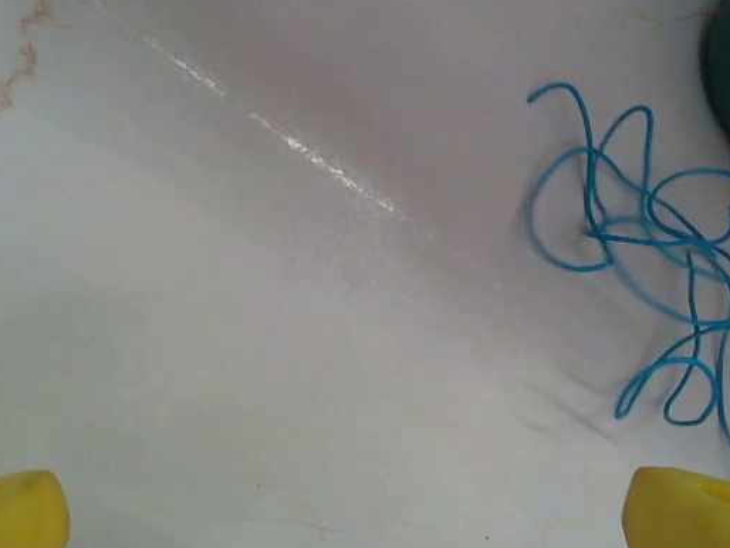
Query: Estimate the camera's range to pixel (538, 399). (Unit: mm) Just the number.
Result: 193
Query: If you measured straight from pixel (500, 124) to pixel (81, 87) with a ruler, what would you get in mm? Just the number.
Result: 133
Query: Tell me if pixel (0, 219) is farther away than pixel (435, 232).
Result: No.
